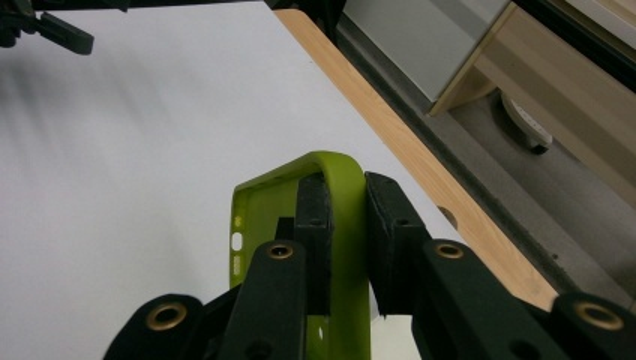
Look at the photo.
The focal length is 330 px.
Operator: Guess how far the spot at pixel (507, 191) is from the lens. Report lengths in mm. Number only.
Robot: 1521
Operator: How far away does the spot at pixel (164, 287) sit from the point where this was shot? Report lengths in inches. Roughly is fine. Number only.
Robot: 12
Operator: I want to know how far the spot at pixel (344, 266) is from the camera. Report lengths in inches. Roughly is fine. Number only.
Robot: 3
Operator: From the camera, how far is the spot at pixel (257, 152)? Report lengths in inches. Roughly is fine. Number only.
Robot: 17
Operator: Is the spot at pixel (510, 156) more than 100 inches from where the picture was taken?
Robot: No.
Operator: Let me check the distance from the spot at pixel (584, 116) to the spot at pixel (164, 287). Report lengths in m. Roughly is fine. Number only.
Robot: 1.44
